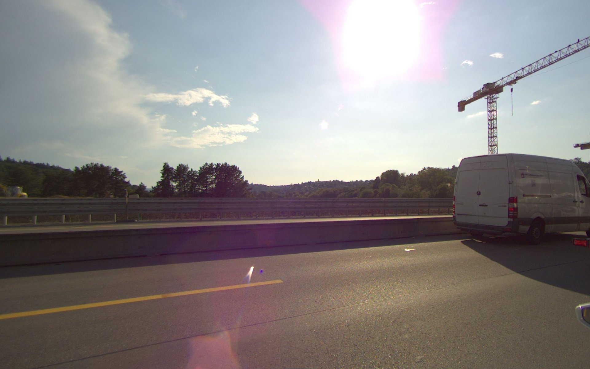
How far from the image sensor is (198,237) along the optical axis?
7.14 m

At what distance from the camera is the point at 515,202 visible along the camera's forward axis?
8.55 m

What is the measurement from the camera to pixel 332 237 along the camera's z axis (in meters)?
8.61

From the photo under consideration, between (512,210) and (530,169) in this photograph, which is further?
(530,169)

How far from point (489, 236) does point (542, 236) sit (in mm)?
1573

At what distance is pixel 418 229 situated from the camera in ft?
33.1

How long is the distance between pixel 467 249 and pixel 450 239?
1.70 metres

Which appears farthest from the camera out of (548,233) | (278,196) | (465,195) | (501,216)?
(278,196)

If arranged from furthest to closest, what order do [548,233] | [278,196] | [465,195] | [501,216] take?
[278,196], [548,233], [465,195], [501,216]

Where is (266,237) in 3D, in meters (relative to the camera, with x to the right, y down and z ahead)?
(-0.79, 1.26, 7.83)

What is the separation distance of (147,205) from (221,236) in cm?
936

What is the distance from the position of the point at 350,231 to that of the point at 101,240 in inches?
247

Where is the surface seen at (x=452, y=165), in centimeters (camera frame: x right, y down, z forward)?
(487, -63, 952)

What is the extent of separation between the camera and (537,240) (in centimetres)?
902

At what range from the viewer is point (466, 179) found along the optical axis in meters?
9.06

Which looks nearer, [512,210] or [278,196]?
[512,210]

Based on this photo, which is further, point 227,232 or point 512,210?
point 512,210

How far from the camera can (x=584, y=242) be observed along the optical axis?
6.42m

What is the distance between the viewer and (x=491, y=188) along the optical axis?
8.40 metres

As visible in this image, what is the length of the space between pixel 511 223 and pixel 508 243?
549mm

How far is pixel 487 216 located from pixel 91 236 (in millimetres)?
9866

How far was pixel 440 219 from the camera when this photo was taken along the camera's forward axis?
985 centimetres

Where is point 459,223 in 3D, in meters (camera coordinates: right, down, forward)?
(4.91, 1.07, 9.14)
